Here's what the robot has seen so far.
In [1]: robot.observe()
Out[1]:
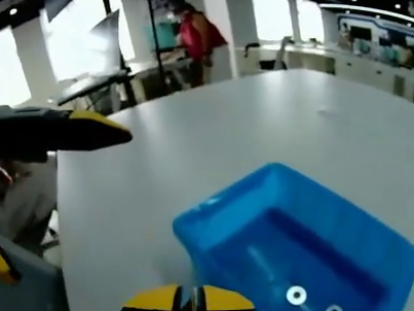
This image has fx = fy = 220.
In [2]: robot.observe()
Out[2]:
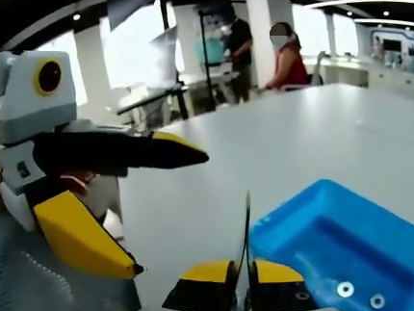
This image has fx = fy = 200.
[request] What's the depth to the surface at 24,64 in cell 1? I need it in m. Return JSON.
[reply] {"answer_m": 2.62}
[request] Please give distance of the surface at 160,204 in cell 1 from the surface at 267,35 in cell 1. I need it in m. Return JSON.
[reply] {"answer_m": 5.15}
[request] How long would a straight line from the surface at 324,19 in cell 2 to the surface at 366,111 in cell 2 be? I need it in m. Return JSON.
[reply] {"answer_m": 5.44}
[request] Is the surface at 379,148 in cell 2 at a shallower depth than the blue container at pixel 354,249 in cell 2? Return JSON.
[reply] {"answer": false}
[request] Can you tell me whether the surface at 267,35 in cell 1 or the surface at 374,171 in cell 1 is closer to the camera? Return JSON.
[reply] {"answer": "surface at 374,171 in cell 1"}
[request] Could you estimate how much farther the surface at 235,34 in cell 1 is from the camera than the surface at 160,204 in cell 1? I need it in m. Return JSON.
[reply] {"answer_m": 3.09}
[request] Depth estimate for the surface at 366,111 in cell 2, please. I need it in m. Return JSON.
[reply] {"answer_m": 0.50}
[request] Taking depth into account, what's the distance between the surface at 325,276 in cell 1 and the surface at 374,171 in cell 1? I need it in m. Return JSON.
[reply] {"answer_m": 0.21}
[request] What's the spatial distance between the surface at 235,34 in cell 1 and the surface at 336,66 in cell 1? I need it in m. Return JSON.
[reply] {"answer_m": 1.92}
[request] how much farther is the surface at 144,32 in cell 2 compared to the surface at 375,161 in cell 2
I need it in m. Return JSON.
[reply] {"answer_m": 3.08}
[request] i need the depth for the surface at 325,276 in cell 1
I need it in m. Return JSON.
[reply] {"answer_m": 0.14}
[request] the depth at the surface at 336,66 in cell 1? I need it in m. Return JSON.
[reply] {"answer_m": 2.06}
